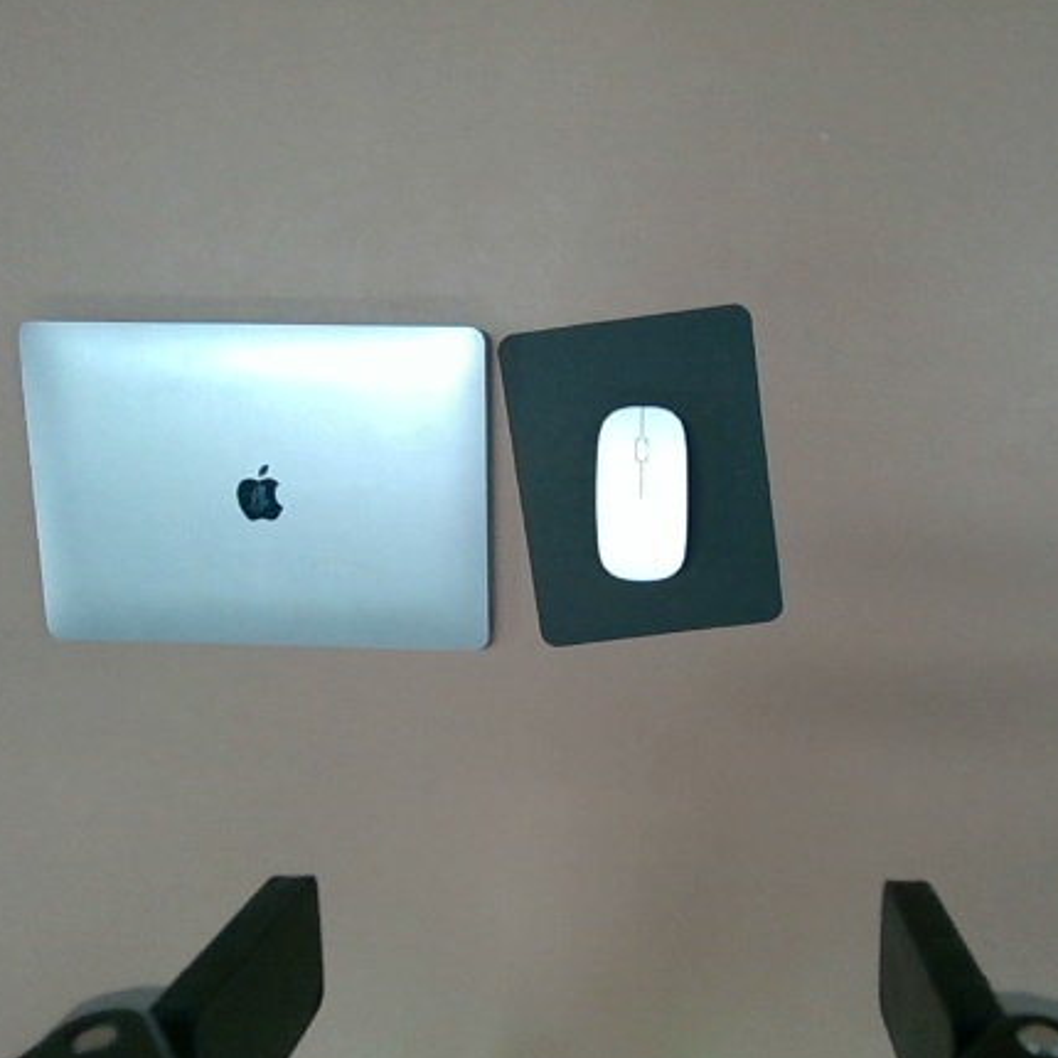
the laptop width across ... 210 mm.
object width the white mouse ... 58 mm.
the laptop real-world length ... 305 mm.
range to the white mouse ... 608 mm.
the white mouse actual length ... 112 mm.
